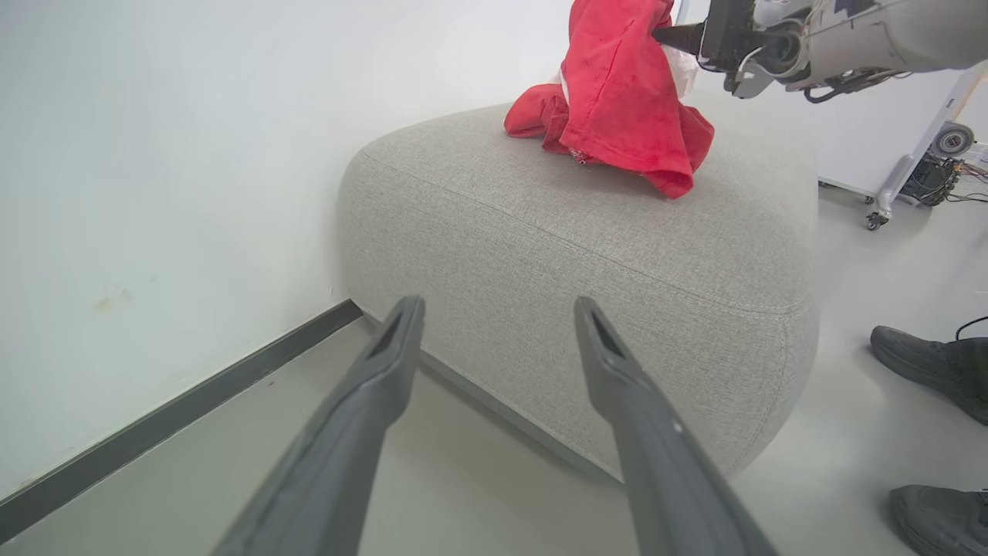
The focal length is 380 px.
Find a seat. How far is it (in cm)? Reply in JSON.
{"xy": [617, 255], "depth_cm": 33.1}
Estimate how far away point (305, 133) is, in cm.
47.5
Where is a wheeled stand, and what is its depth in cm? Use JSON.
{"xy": [888, 194], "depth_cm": 124.9}
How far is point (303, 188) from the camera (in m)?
0.508
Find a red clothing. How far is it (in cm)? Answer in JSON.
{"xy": [625, 101], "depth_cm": 32.6}
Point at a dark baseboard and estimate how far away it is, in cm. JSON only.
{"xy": [194, 410], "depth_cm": 51.1}
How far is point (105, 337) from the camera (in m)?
0.392
